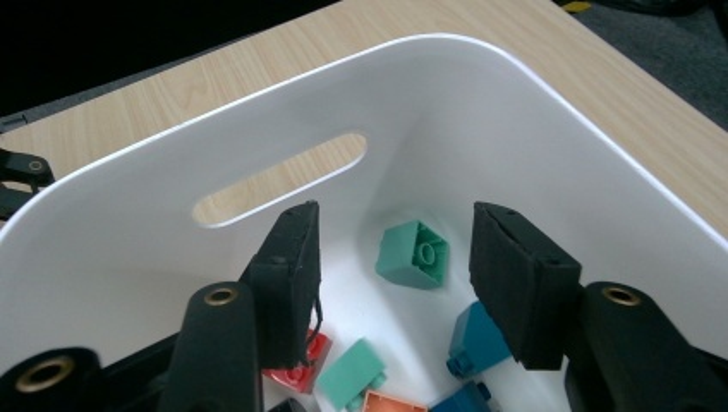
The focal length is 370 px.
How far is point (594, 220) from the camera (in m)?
0.13
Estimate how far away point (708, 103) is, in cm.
109.6
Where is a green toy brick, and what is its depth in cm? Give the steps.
Pixel: (412, 248)
Edges: (379, 246), (447, 260)
Size in the image = sqrt((447 - 379)**2 + (260 - 246)**2) = 69 px
Actual size ~ 4.3 cm
Distance from the camera = focal length * actual size / size in the image = 370 * 4.3 / 69 = 23.1 cm
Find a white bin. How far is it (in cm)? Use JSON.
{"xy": [474, 133], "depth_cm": 16.5}
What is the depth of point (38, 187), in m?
0.19
